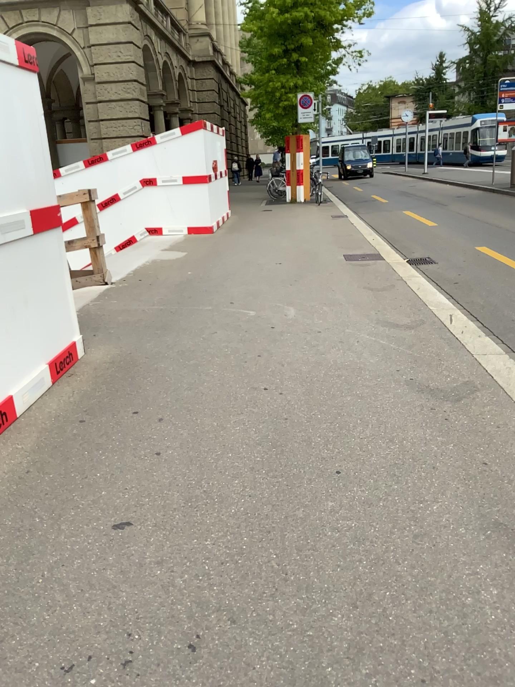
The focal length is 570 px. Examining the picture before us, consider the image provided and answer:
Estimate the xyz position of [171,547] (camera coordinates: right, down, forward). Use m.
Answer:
(-0.33, 0.78, 2.15)

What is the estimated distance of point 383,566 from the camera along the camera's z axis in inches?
79.7

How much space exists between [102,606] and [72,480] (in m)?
0.85

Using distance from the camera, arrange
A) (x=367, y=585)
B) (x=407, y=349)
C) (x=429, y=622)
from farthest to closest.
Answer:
(x=407, y=349) > (x=367, y=585) > (x=429, y=622)

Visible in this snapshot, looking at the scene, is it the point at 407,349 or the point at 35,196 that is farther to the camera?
the point at 407,349

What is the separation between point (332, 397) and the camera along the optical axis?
3.43 meters

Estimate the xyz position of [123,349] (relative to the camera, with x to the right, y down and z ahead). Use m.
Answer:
(-1.04, 0.06, 4.39)

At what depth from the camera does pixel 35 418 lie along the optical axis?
326 cm

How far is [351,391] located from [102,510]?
1.70 m

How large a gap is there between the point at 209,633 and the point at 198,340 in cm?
292

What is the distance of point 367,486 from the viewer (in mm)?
2520

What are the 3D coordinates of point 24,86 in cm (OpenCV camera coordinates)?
(-146, -159, 353)

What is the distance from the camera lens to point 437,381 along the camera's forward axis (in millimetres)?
3635

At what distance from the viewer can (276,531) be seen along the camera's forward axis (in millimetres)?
2230

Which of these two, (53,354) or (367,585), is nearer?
(367,585)

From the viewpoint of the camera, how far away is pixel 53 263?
12.7 ft

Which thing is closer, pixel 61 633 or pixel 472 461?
pixel 61 633

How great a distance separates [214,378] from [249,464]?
1.12 metres

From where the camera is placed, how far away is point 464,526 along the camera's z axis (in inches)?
87.8

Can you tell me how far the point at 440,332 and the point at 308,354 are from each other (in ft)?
3.89

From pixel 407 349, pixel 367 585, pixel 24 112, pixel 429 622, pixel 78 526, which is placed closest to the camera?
pixel 429 622

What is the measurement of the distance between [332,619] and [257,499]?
0.72m

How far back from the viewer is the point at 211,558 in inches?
82.3
